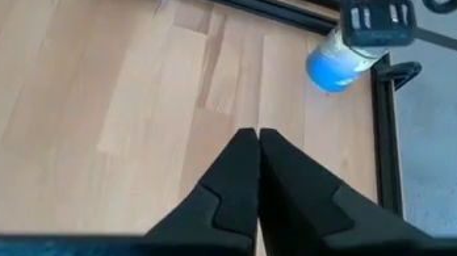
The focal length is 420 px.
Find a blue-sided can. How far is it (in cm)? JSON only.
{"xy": [338, 62], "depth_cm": 52.1}
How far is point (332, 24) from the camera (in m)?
0.608
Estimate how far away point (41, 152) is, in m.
0.427
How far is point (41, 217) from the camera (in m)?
0.399
